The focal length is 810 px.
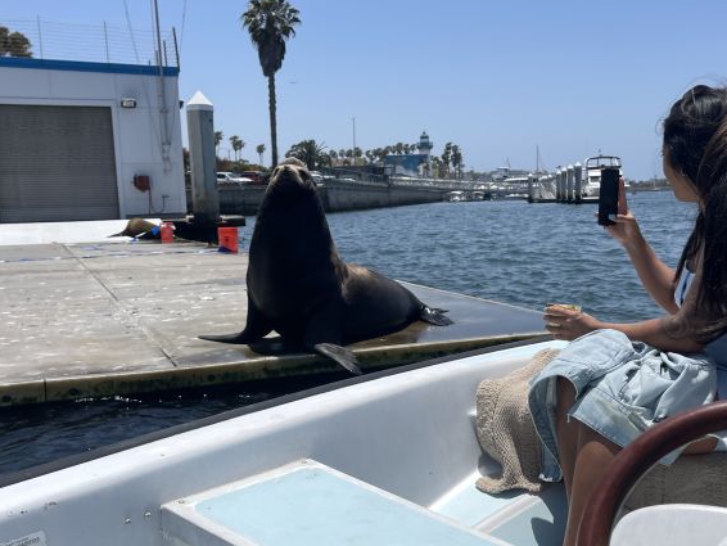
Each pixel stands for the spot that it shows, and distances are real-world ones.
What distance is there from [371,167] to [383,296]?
68.5 metres

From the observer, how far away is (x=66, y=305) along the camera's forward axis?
8286mm

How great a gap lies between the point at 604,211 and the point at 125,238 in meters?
16.1

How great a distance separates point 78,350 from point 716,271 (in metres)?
5.14

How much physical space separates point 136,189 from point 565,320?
907 inches

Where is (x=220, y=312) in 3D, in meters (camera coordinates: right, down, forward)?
(-1.34, 0.38, 7.65)

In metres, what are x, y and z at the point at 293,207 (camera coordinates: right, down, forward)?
(-0.50, -0.47, 5.88)

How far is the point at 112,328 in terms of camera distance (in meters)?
6.96

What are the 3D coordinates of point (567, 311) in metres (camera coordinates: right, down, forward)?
(0.62, 0.12, 2.44)

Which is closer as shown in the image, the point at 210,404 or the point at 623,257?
the point at 210,404

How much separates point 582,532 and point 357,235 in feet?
97.7

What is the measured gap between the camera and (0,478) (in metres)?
1.98

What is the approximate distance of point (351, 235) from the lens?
3119cm

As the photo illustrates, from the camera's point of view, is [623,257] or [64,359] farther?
[623,257]

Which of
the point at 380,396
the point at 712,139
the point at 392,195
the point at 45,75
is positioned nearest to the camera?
the point at 712,139

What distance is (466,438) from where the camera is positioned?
3179 millimetres

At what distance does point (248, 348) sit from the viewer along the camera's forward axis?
6.02m

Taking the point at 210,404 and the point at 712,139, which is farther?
the point at 210,404

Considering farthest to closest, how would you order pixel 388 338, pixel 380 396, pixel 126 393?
pixel 388 338 > pixel 126 393 > pixel 380 396

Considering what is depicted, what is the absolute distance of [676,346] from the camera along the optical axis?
2205 millimetres

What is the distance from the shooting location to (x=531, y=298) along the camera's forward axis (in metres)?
12.9

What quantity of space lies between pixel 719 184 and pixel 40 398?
443 cm

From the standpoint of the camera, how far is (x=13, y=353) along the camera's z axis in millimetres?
6057
